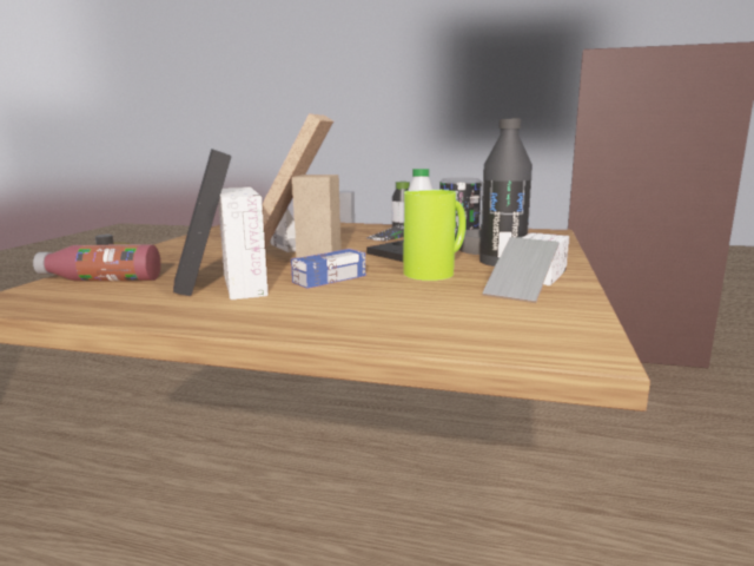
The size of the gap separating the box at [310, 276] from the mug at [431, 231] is 0.054 metres.
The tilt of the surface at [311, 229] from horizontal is 90°.
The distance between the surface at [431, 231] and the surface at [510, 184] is 0.143 metres.
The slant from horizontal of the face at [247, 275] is 90°.
